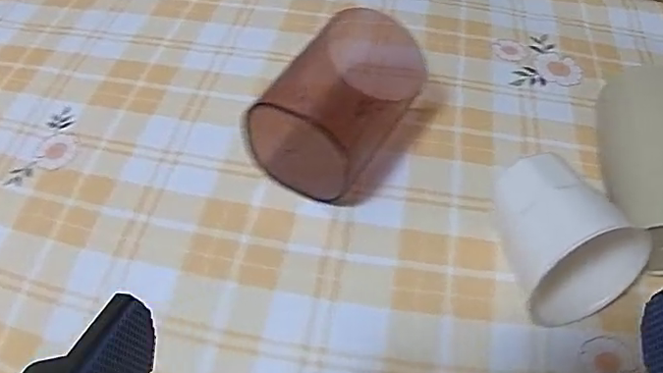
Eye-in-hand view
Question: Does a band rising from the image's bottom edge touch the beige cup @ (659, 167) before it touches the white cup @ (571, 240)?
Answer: no

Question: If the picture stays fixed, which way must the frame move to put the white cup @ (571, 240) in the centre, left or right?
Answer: right

